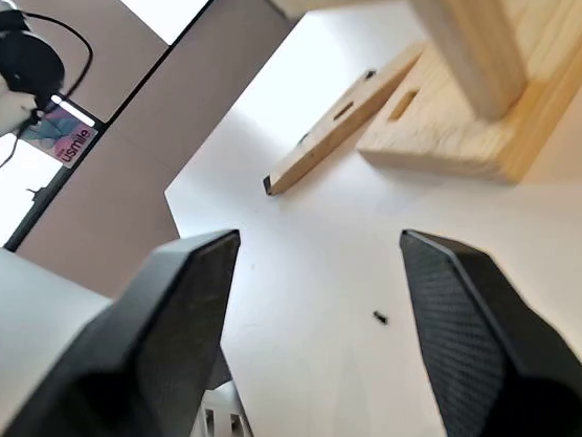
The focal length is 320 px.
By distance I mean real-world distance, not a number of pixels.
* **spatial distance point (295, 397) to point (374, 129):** 22.3 cm.
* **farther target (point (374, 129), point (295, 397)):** Point (374, 129).
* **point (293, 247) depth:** 30.6 cm.
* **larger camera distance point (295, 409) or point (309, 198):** Point (309, 198).
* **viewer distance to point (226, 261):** 9.1 cm.
